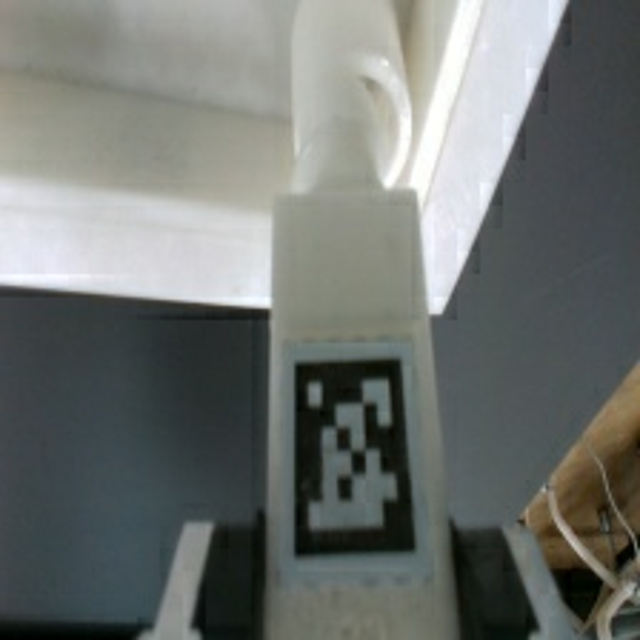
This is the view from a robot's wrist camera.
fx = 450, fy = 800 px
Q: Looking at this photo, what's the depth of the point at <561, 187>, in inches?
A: 7.3 inches
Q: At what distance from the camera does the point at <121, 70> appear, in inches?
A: 5.4 inches
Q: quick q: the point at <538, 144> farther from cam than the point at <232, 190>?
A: yes
